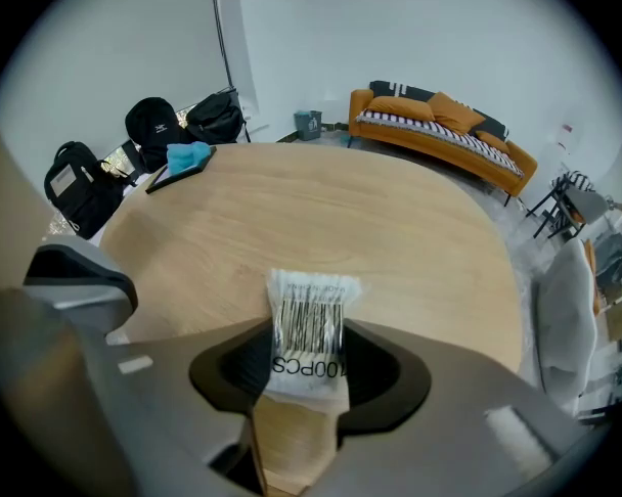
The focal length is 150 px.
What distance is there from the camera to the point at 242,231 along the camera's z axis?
0.642 feet

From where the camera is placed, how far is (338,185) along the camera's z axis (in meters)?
0.236

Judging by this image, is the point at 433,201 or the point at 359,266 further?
the point at 433,201

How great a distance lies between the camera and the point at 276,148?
344 mm

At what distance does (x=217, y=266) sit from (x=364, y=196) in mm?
223

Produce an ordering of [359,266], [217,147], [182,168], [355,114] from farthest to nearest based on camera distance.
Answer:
[355,114], [217,147], [182,168], [359,266]

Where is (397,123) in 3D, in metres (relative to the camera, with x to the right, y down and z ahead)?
(0.679, -0.978, 0.908)

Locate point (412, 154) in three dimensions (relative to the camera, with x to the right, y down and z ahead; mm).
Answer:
(1032, -943, 1247)

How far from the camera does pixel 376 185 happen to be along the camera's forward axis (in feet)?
0.766

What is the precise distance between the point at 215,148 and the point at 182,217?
31.6 centimetres

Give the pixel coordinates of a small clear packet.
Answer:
(309,323)

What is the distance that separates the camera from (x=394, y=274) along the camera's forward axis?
0.150m

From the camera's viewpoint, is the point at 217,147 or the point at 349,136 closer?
the point at 217,147

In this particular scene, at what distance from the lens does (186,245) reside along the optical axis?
190 mm

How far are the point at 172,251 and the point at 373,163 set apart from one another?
393mm

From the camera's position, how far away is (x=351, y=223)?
19.1 centimetres

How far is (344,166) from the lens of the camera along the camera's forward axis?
0.271 m

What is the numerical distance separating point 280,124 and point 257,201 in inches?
60.68
